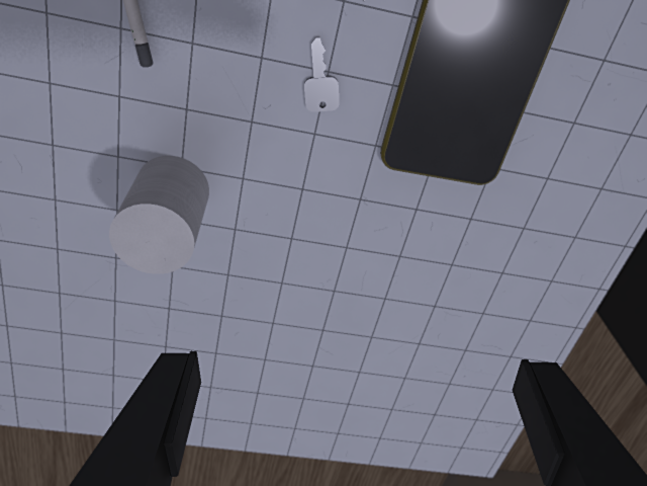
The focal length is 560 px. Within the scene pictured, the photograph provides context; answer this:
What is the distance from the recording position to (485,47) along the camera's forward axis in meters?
0.310

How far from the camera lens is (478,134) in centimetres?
33.7

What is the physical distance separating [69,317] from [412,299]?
9.97 inches

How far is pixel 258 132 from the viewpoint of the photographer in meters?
0.341

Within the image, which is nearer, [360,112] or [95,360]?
[360,112]

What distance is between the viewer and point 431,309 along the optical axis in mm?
422

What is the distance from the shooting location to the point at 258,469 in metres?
2.033

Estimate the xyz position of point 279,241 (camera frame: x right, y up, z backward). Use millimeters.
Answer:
(-30, 1, -384)

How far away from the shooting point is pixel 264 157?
350 mm

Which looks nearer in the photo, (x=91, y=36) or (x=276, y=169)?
(x=91, y=36)

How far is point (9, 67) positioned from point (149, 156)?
8.8 cm

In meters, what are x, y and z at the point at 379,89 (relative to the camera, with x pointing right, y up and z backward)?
(0.033, 0.089, -0.329)

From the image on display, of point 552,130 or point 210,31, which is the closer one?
point 210,31

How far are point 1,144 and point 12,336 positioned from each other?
15.9cm

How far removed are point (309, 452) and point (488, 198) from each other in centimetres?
28.4

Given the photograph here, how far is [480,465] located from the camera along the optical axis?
528mm

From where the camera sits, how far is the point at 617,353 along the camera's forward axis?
1.774 metres

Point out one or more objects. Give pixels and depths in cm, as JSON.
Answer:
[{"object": "phone", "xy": [467, 85], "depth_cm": 32.1}, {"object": "cylinder", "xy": [161, 216], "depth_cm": 30.1}, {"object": "key", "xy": [320, 83], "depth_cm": 32.3}]
